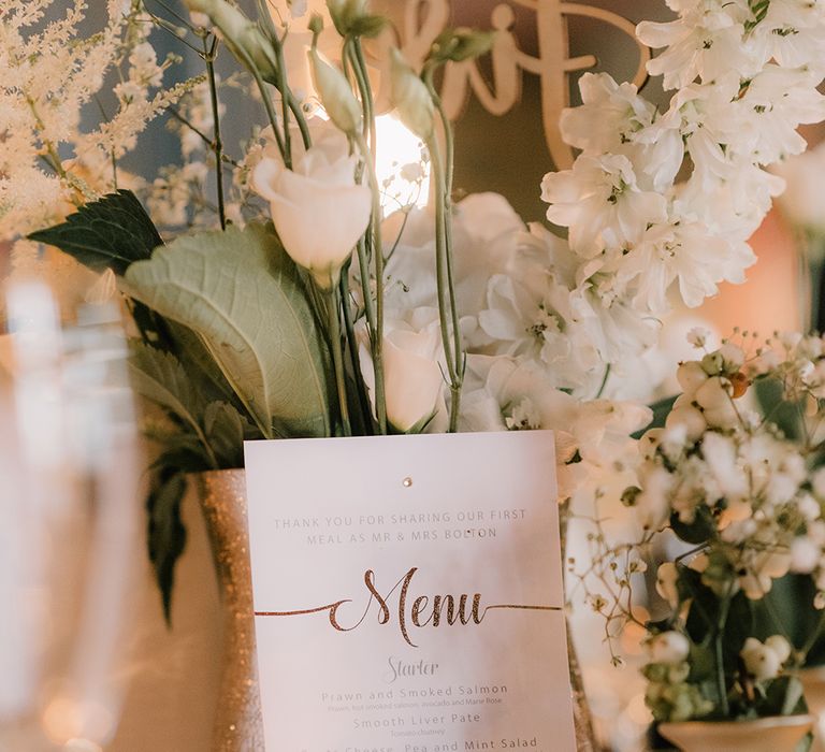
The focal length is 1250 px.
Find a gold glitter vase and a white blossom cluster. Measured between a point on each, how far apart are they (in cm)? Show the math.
Gold glitter vase: pixel (235, 611), depth ≈ 46.7 cm
White blossom cluster: pixel (502, 337), depth ≈ 48.3 cm
Offset across the image ≈ 14.3 cm
Depth offset = 48.3 - 46.7 = 1.6 cm
Total distance = √(offset across the image² + depth offset²) = √(14.3² + 1.6²) = 14.4 cm
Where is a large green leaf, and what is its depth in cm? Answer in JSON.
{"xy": [245, 321], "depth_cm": 42.4}
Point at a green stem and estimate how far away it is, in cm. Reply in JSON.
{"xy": [447, 222], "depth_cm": 44.8}
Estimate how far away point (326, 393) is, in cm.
45.2
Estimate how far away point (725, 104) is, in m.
0.451
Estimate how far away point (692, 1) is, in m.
0.451
